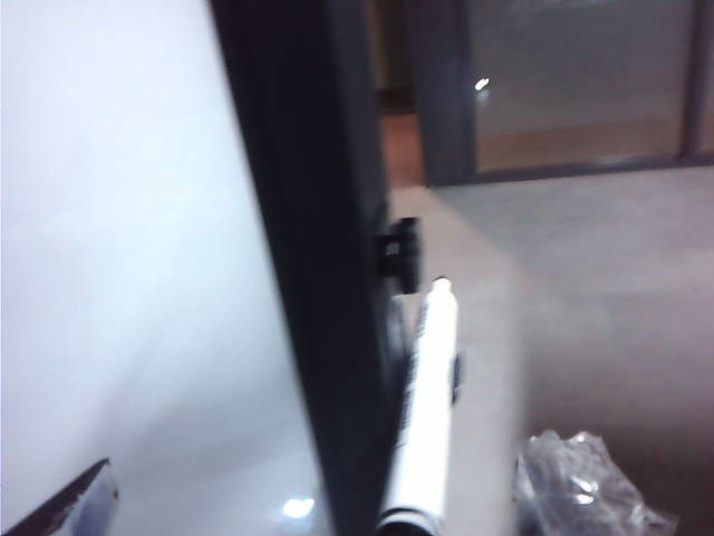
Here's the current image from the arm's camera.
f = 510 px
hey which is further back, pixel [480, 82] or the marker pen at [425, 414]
pixel [480, 82]
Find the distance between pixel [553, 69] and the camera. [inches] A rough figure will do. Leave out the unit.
80
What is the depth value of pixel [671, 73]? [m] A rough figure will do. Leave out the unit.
2.06
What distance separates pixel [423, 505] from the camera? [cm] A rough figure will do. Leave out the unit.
13
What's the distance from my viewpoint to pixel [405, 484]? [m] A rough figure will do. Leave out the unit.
0.14
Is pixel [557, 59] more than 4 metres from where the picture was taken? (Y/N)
N
